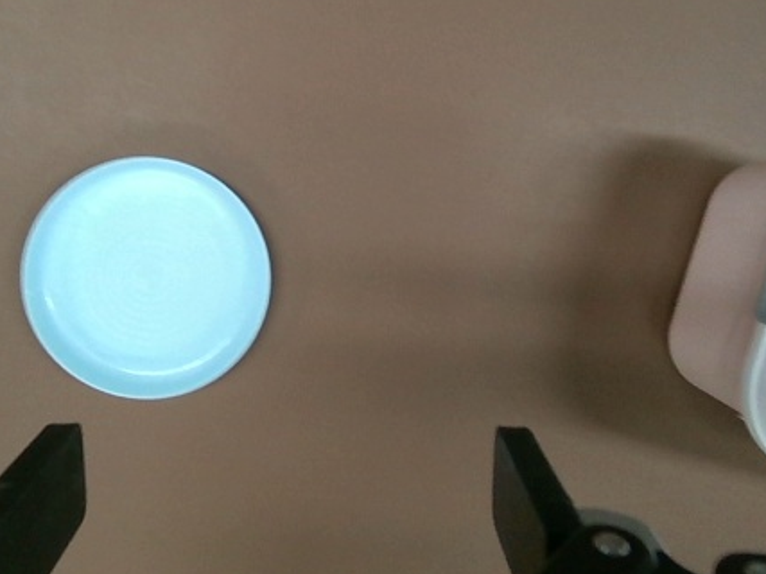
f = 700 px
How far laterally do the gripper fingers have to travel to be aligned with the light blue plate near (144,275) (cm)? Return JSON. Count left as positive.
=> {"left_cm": 14}
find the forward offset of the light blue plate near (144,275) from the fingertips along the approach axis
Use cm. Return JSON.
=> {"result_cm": 38}
